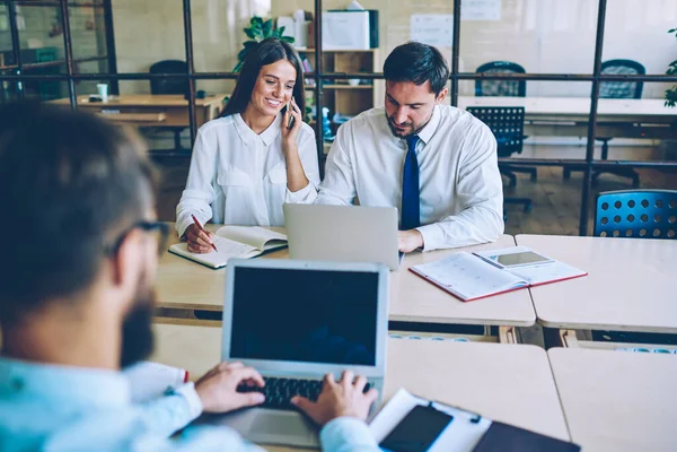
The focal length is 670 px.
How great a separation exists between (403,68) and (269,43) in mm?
556

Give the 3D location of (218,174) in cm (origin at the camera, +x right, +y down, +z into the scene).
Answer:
(-47, -20, 264)

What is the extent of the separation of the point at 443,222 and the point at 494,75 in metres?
0.85

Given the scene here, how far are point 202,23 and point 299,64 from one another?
515 centimetres

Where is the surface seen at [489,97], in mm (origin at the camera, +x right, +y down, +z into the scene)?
(1390, -1182, 6191)

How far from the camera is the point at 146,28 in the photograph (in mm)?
7379

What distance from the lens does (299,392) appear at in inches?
50.5

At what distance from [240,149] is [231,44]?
5146mm

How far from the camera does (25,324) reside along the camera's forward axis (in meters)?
0.71

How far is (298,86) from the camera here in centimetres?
266

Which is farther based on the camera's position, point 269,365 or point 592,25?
point 592,25

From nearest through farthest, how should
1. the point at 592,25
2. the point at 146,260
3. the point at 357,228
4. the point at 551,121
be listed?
the point at 146,260 → the point at 357,228 → the point at 551,121 → the point at 592,25

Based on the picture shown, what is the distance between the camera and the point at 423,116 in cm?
241

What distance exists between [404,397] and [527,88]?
626 centimetres

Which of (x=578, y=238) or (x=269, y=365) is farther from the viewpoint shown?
(x=578, y=238)

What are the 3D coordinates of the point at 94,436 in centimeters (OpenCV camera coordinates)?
(-24, 20, 65)

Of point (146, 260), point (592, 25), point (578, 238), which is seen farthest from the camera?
point (592, 25)

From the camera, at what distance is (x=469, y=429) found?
3.96ft

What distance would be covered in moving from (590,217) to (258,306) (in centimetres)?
441

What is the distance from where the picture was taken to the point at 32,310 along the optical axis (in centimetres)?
71

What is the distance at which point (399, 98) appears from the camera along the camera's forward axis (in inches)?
92.9

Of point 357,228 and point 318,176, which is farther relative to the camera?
point 318,176

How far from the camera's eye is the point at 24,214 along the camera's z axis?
69 centimetres
